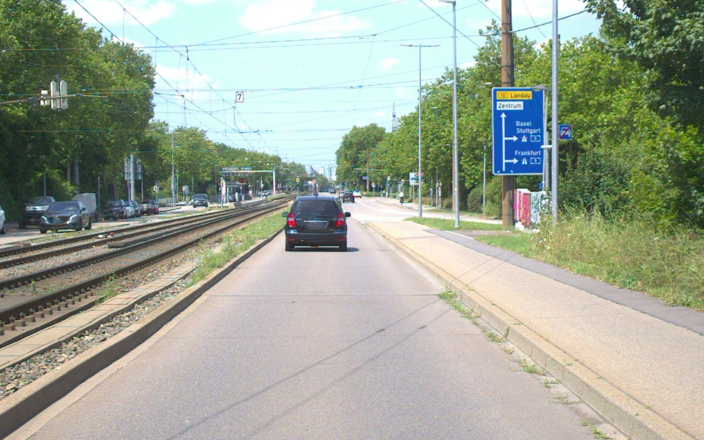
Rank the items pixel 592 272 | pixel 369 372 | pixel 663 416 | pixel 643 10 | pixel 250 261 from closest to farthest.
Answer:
1. pixel 663 416
2. pixel 369 372
3. pixel 643 10
4. pixel 592 272
5. pixel 250 261

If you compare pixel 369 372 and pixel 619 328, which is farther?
pixel 619 328

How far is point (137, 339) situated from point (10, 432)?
5.73 m

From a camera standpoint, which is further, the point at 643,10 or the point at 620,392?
the point at 643,10

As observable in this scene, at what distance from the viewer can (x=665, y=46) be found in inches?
751

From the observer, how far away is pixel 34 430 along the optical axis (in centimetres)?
1002

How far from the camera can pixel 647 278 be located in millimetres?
21527

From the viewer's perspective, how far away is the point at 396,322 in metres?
19.1

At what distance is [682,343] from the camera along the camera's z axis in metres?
14.1

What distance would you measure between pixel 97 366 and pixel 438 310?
846 centimetres

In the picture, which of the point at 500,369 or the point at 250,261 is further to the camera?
the point at 250,261

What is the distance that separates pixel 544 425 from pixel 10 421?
363cm

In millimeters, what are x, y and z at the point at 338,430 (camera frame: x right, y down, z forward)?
(-88, 1397, 10212)

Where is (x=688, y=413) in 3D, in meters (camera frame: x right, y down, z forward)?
(2.21, 1.25, 10.02)

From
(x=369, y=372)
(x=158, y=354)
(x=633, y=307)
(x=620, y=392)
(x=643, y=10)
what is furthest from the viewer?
(x=643, y=10)

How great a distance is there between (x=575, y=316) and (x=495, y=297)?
12.3 ft

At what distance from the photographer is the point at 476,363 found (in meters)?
14.5

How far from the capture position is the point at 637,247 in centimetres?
2397

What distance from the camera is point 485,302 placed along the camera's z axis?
21258 millimetres

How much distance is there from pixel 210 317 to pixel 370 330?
2615 mm

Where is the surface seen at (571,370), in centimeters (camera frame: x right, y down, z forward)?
(187, 127, 1305)

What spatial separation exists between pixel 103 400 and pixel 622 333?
235 inches

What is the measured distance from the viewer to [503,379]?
13.1 meters
